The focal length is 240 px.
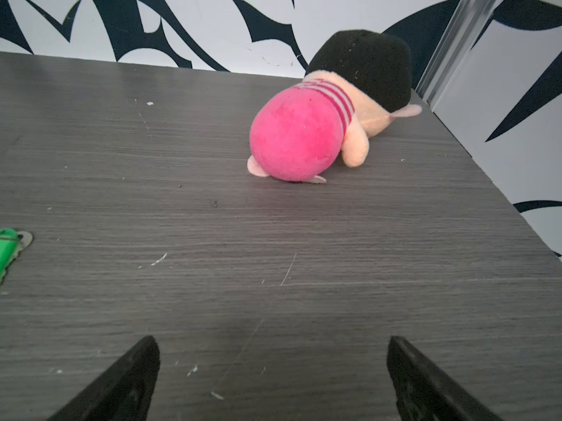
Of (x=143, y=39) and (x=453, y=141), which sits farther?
(x=143, y=39)

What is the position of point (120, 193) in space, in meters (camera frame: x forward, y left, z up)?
(0.199, 0.138, 0.014)

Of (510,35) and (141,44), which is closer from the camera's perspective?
(510,35)

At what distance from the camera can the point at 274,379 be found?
0.130 meters

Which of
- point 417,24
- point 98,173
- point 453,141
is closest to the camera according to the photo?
point 98,173

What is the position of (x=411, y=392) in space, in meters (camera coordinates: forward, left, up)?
(0.080, -0.044, -0.057)

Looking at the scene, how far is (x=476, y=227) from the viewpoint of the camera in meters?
0.226

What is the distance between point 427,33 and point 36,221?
1.818 feet

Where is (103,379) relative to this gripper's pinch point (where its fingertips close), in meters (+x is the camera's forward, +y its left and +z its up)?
(-0.023, 0.051, 0.002)

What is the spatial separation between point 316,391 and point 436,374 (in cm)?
8.4

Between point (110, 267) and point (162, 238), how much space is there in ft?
0.120

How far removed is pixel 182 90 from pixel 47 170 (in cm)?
18.2

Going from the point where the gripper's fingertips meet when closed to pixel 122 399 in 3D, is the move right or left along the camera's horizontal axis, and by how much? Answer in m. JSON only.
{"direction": "left", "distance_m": 0.046}

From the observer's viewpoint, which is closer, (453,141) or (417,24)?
(453,141)

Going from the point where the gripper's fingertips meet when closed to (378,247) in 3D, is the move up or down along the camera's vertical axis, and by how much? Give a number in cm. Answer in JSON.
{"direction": "up", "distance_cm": 2.3}

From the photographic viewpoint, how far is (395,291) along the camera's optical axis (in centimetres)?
17.4

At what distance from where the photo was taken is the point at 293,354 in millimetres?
140

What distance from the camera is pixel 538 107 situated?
0.291 metres

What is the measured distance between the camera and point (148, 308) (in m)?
0.145

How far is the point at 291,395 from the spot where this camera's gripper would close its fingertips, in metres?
0.055

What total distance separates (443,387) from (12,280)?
0.759ft

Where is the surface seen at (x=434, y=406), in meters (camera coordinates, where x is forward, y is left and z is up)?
(0.068, -0.044, -0.053)

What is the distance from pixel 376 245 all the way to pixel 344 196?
0.053m

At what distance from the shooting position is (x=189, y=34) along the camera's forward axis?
1.207 feet

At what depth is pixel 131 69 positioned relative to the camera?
13.54 inches

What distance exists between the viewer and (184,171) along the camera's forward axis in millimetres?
224

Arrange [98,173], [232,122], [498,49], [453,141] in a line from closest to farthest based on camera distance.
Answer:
[98,173] → [232,122] → [453,141] → [498,49]
